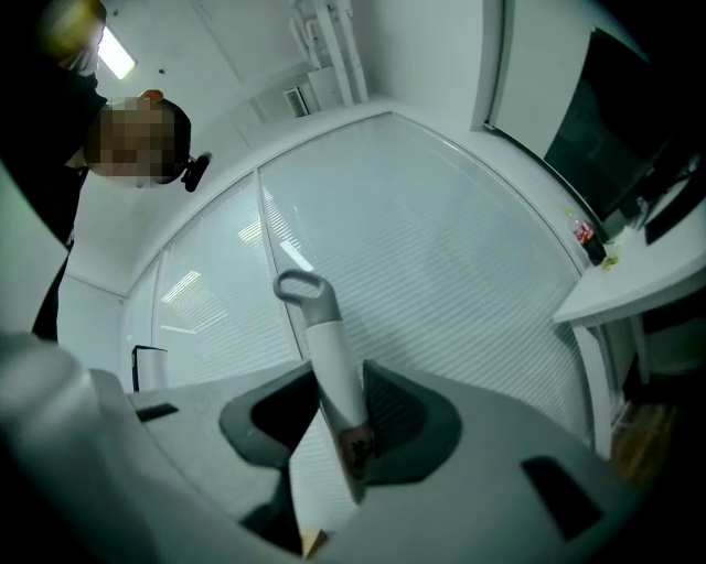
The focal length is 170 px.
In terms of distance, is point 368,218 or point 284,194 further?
point 284,194

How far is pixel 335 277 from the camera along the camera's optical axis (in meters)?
0.59

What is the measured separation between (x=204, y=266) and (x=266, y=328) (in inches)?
24.78

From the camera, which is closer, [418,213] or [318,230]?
[418,213]

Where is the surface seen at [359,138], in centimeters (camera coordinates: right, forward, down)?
(7.3, 87.9, -92.4)

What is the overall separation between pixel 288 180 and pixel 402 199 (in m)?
0.67

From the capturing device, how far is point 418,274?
526mm

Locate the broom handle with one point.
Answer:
(330, 375)

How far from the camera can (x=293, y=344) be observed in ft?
1.71

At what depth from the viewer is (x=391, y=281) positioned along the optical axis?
53.8 cm

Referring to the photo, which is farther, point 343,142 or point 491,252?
point 343,142

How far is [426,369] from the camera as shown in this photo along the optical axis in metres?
0.43

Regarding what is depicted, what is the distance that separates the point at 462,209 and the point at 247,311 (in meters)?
0.97

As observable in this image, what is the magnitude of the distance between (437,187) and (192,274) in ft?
4.60

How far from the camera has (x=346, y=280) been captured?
57.3 centimetres

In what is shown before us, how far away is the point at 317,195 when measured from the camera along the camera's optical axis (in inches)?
29.73

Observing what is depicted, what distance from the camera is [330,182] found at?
770 mm

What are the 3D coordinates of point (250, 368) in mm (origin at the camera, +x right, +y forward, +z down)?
(-362, 533, 327)
